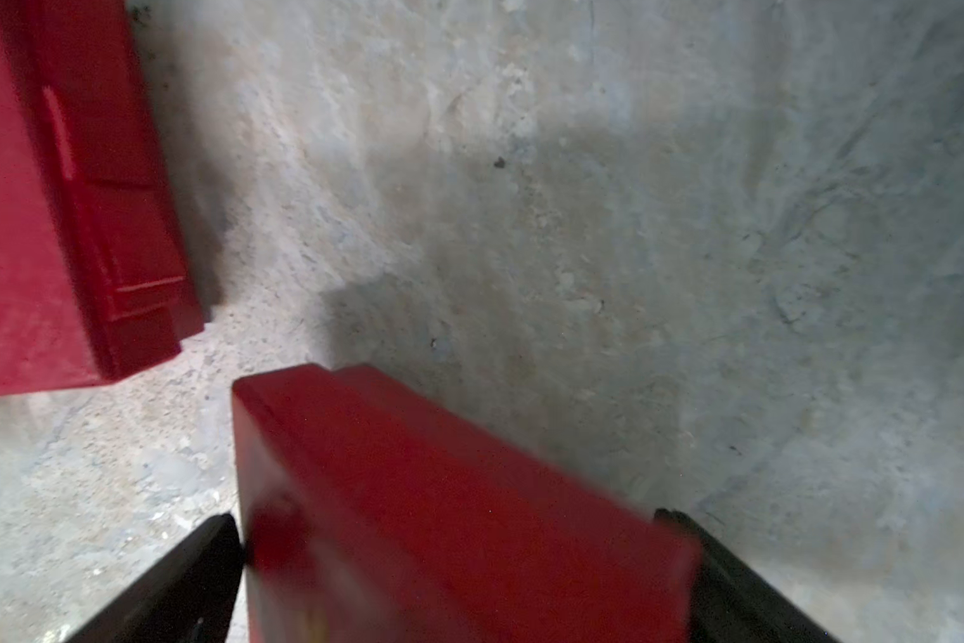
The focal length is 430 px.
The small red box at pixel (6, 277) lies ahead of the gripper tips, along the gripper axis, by 1.3 cm.
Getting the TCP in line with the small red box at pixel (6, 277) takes 8.5 cm left and 5.4 cm up.
